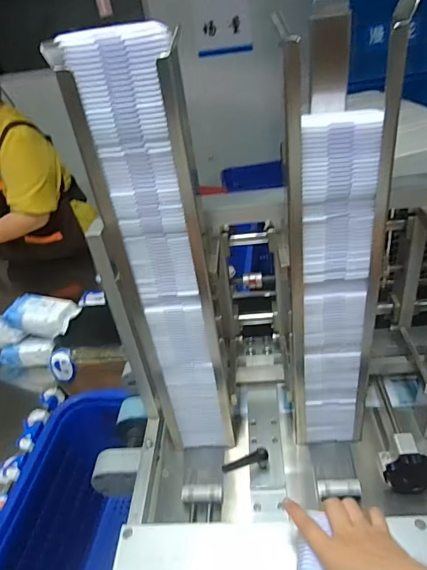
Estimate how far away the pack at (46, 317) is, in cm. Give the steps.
Edges: (3, 313), (69, 323)
Actual size ≈ 18.5 cm
Size in pixels = √((69 - 3)² + (323 - 313)²) = 67 px
Focal length ≈ 420 px
Distance = focal length × actual size / size in pixels = 420 × 18.5 / 67 = 116.0 cm
